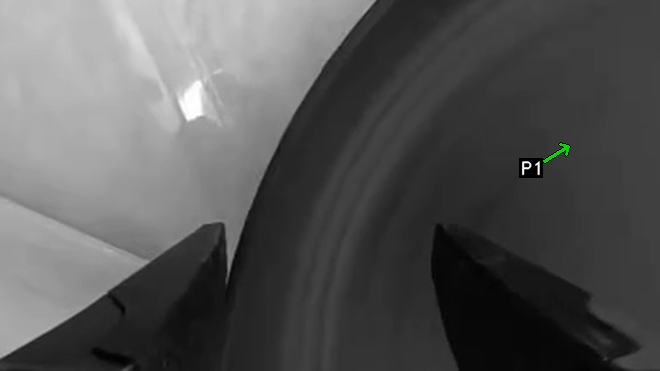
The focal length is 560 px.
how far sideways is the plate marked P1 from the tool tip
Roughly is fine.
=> right 60 millimeters
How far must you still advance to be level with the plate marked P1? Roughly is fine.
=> 36 millimeters
